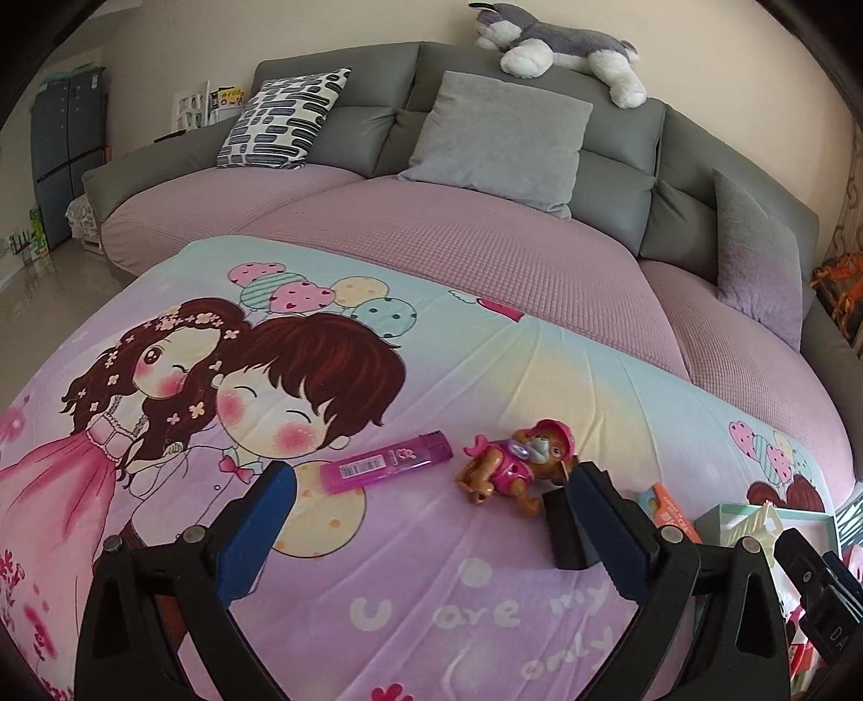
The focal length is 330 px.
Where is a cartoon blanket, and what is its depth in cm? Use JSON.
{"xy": [431, 609], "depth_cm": 14.2}
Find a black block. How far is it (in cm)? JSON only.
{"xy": [564, 526], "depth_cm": 16.1}
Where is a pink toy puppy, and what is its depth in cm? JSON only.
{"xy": [517, 463], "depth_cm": 18.6}
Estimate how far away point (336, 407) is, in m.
0.22
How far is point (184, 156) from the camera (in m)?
0.79
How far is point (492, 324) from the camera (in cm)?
31.5
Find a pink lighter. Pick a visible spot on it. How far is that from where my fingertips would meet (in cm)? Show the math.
Where the fingertips would meet: at (429, 457), depth ≈ 13.1 cm
Pink lighter: at (386, 462), depth ≈ 19.1 cm
Forward = object depth - fingertip depth = 19.1 - 13.1 = 6.0 cm
Right of the fingertips ≈ -2.6 cm
Down from the fingertips ≈ 1.9 cm
Total distance = √(forward² + right² + down²) = √(6.0² + (-2.6)² + 1.9²) = 6.8 cm
